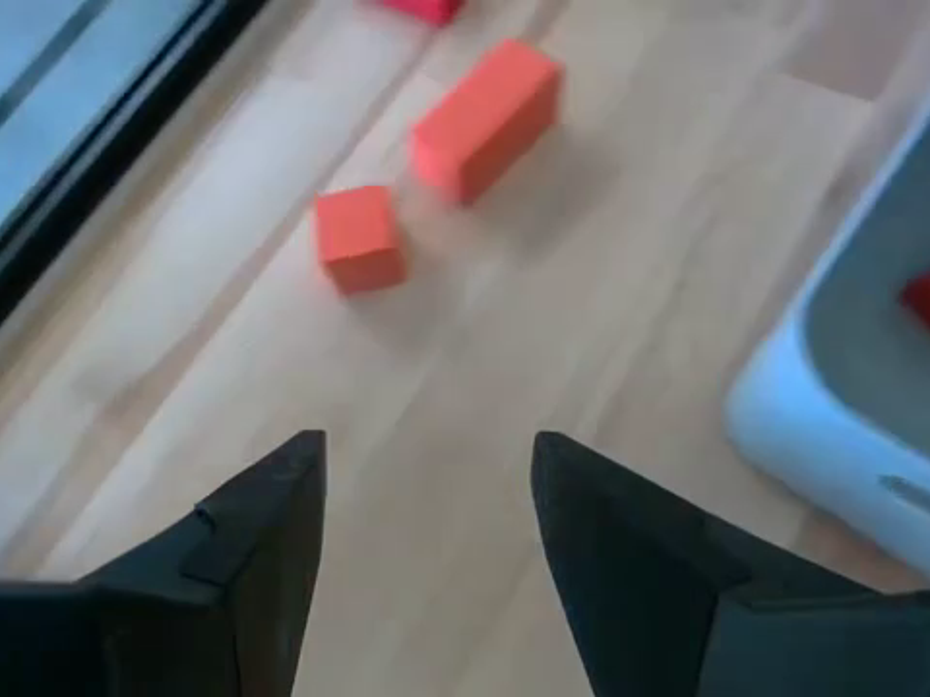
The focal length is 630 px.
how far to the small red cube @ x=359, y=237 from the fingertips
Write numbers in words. one hundred forty-five millimetres
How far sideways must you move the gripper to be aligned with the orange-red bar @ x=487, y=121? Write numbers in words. right: thirty millimetres
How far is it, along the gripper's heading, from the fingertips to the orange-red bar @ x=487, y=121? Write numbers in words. one hundred sixty-seven millimetres
